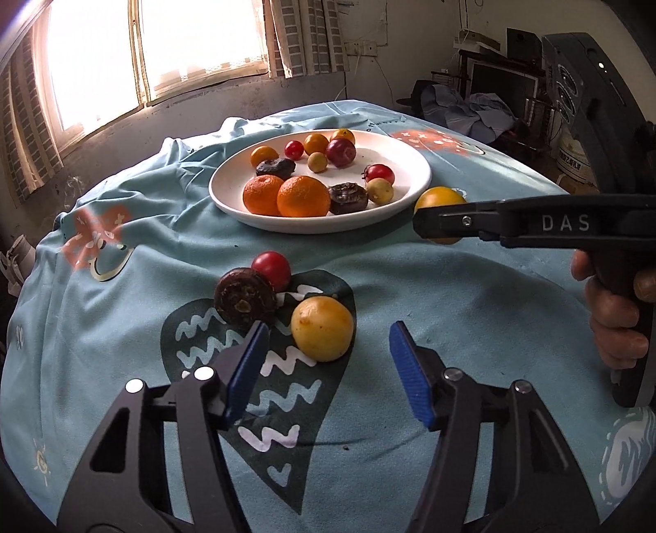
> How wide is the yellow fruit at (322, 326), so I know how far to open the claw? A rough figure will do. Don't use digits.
Thirty-five millimetres.
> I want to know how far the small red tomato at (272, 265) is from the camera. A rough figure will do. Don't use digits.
One hundred seventy-one millimetres.
